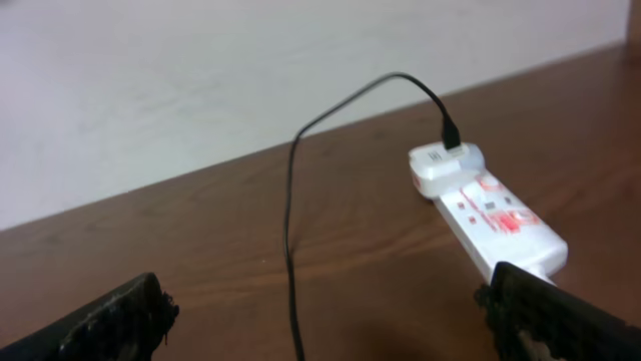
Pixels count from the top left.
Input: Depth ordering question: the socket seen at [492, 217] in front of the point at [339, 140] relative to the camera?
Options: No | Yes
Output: Yes
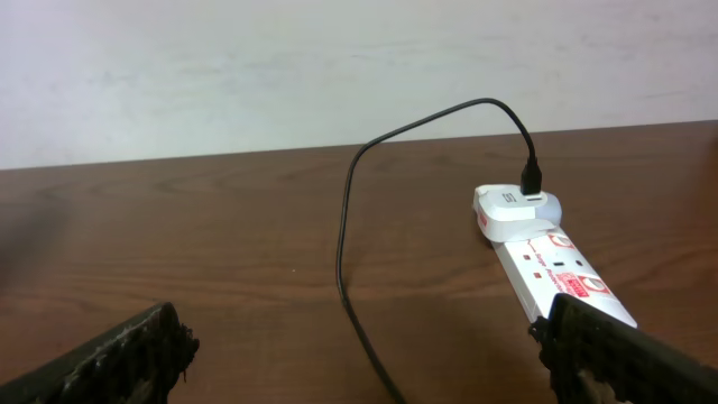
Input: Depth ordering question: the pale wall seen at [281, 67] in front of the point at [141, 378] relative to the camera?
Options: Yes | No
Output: No
